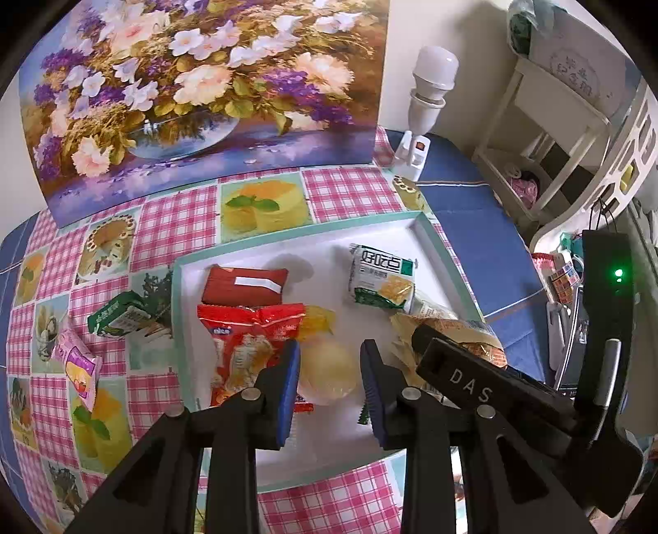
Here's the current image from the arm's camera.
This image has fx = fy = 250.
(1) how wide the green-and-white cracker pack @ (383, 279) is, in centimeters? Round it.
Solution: Approximately 6 centimeters.
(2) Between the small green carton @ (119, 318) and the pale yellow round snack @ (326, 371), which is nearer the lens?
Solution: The nearer one is the pale yellow round snack.
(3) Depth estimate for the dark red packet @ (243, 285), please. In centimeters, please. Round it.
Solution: It's about 22 centimeters away.
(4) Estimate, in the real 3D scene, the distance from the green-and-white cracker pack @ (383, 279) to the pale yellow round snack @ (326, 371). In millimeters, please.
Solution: Roughly 145 millimeters.
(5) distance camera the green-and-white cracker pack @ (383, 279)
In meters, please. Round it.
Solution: I'd estimate 0.24 meters.
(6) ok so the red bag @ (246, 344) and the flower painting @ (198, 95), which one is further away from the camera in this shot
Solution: The flower painting, I'd say.
